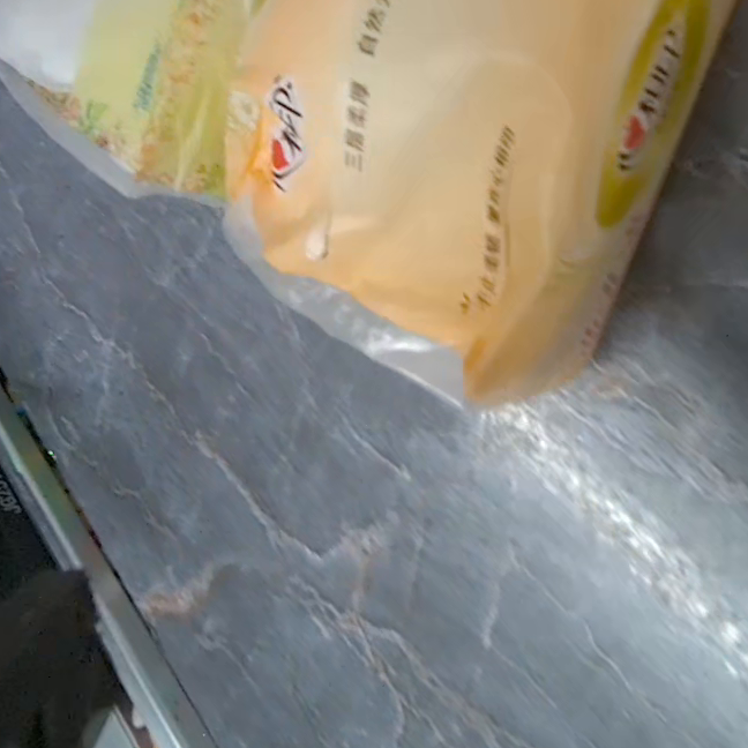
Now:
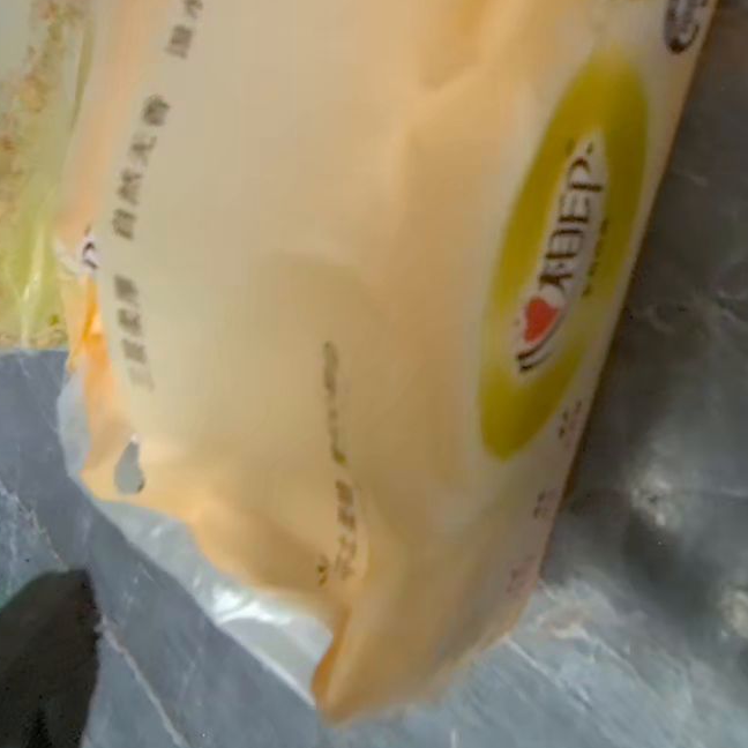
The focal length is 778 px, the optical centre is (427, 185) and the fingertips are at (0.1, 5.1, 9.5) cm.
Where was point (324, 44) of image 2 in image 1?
out of view
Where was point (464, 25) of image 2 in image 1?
out of view
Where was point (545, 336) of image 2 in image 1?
[636, 149]
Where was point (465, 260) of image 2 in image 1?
[608, 74]
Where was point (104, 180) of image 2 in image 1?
[344, 19]
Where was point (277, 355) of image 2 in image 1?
[469, 135]
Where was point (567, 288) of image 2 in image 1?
[651, 118]
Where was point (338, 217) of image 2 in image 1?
[532, 39]
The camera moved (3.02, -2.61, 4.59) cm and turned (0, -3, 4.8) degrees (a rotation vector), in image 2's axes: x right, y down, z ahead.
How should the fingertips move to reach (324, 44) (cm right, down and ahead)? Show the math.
In image 1: out of view, so can't triangulate
Depth by eye: about 8.3 cm
Right of the camera = (x - centre x) * depth / focal length = (324 - 427) * 8.3 / 778 = -1.1 cm
Down from the camera = (y - centre y) * depth / focal length = (44 - 185) * 8.3 / 778 = -1.5 cm
Offset = (right, down, depth) - fingertips = (-1.1, -1.5, 8.3) - (0.1, 5.1, 9.5) = (-1.2, -6.6, -1.2) cm
Would closing now pinch that exact spot? no
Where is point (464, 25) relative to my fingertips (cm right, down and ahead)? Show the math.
In image 1: out of view, so can't triangulate
Depth by eye: about 7.8 cm
Right of the camera = (x - centre x) * depth / focal length = (464 - 427) * 7.8 / 778 = 0.4 cm
Down from the camera = (y - centre y) * depth / focal length = (25 - 185) * 7.8 / 778 = -1.6 cm
Offset = (right, down, depth) - fingertips = (0.4, -1.6, 7.8) - (0.1, 5.1, 9.5) = (0.3, -6.7, -1.7) cm
Would closing now pinch that exact spot? no
